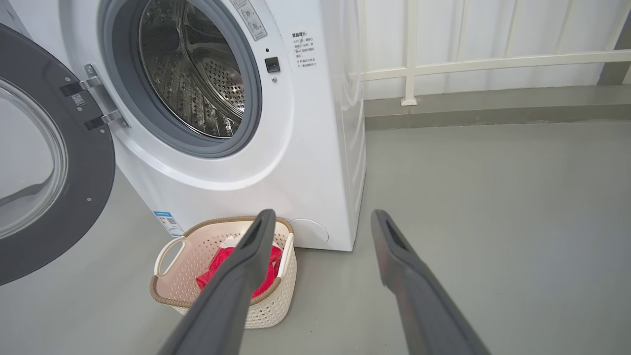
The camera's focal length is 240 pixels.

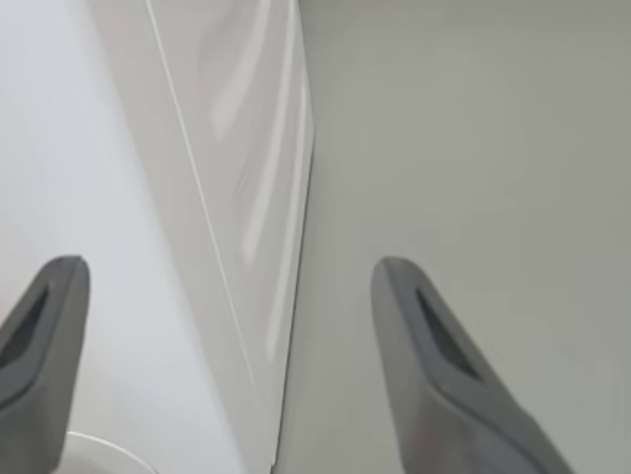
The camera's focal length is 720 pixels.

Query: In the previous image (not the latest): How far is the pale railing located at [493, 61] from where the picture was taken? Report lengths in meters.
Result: Approximately 1.11 m.
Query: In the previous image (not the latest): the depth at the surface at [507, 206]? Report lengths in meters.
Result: Approximately 0.72 m.
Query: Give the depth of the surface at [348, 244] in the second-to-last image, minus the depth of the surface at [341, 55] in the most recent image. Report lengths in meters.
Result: -0.33 m.
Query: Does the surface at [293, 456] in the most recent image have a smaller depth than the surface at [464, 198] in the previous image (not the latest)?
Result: Yes.
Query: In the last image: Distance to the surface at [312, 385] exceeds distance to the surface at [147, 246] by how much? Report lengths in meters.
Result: Approximately 0.29 m.
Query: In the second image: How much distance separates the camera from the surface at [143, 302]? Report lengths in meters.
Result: Approximately 0.33 m.
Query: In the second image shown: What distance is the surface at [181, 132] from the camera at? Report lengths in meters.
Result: Approximately 0.32 m.
